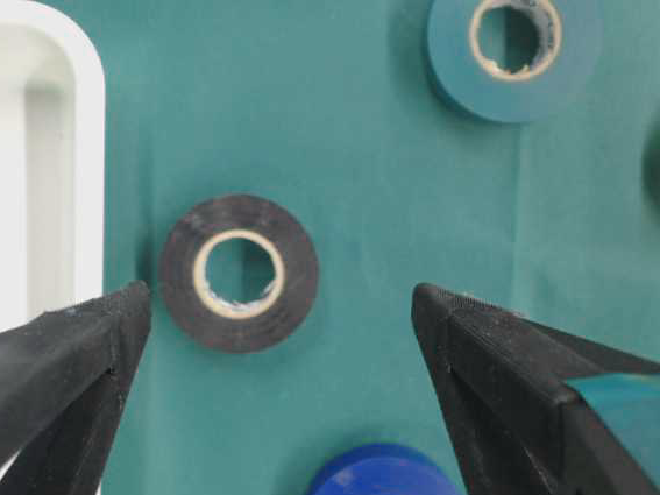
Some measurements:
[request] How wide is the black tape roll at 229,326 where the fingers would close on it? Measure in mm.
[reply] Around 66 mm
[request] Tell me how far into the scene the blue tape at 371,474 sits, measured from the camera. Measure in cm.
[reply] Around 31.7 cm
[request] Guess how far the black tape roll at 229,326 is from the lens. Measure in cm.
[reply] Around 31.2 cm
